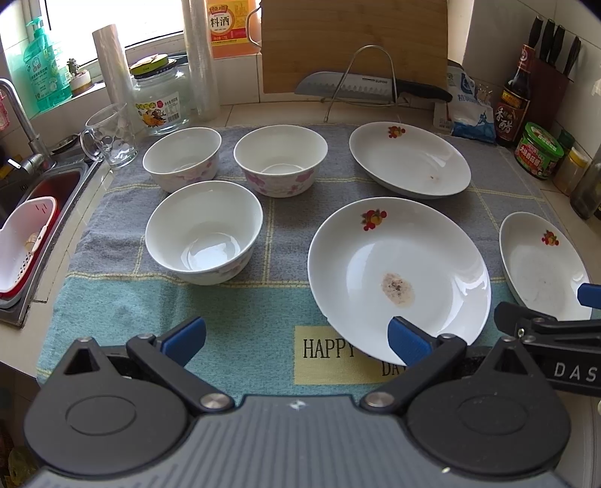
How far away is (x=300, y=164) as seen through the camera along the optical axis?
14.03 inches

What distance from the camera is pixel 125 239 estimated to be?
28.9cm

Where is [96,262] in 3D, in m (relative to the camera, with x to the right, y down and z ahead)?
(-0.243, 0.014, 0.275)

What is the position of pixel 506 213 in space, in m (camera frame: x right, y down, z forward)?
(0.312, -0.057, 0.330)

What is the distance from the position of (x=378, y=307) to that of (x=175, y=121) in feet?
1.503

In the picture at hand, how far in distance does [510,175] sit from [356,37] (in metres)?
0.370

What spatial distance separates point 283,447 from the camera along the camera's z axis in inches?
1.75

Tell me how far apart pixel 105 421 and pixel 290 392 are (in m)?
0.183

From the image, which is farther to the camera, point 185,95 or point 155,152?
point 185,95

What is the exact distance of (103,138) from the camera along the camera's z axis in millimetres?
340

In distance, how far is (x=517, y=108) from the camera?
1.246 feet

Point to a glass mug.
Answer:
[111, 135]

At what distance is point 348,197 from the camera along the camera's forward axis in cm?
33.8

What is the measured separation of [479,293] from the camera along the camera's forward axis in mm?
226

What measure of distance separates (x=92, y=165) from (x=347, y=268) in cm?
48.5

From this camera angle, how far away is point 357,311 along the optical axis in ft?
0.783

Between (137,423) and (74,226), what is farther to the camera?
(74,226)

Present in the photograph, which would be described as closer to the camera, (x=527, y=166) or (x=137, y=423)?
(x=137, y=423)

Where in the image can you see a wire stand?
[342,79]
